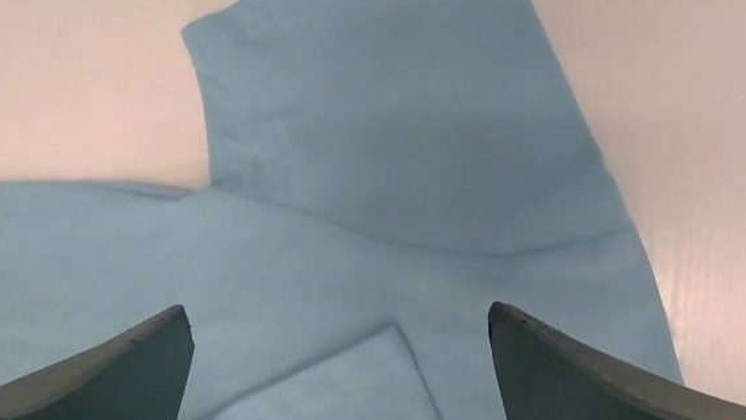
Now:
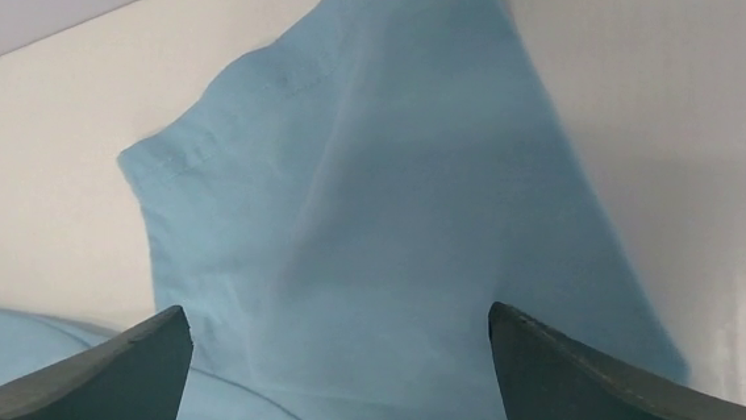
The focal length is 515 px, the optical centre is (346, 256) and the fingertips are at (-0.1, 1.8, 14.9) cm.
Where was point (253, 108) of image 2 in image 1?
out of view
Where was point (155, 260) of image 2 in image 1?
[209, 114]
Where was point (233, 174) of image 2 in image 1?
[287, 43]
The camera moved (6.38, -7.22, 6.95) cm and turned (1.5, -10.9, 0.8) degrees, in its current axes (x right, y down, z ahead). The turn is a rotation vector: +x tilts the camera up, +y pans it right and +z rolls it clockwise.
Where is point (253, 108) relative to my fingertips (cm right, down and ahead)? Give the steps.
Same point in image 1: out of view, so can't triangulate
Depth by eye ~ 19.3 cm
Right of the camera = (x - centre x) * depth / focal length = (253 - 346) * 19.3 / 515 = -3.5 cm
Down from the camera = (y - centre y) * depth / focal length = (108 - 256) * 19.3 / 515 = -5.5 cm
Offset = (right, down, depth) - fingertips = (-3.5, -5.5, 19.3) - (-0.1, 1.8, 14.9) = (-3.4, -7.3, 4.4) cm
If I closed now, would that point be between the fingertips? no
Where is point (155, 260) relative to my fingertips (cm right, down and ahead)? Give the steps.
Same point in image 1: (209, 114)
Lens distortion: small
Without the rotation = (209, 114) rotated by (-1.5, 10.9, -0.8) degrees = (309, 134)
Shift in x = 309 - 155 = 154 px
Pixels from centre = 309 - 346 = -37 px
Depth = (focal length * move right - pixels from centre * move ahead) / shift = (515 * 6.38 - (-37) * 6.95) / 154 = (3285.7 - (-257.15)) / 154 = 3542.85 / 154 = 23.0 cm
Right of the camera = (x - centre x) * depth / focal length = (155 - 346) * 23.0 / 515 = -8.5 cm
Down from the camera = (y - centre y) * depth / focal length = (260 - 256) * 23.0 / 515 = 0.2 cm
Offset = (right, down, depth) - fingertips = (-8.5, 0.2, 23.0) - (-0.1, 1.8, 14.9) = (-8.4, -1.6, 8.1) cm
If I closed now, would that point be between the fingertips? no
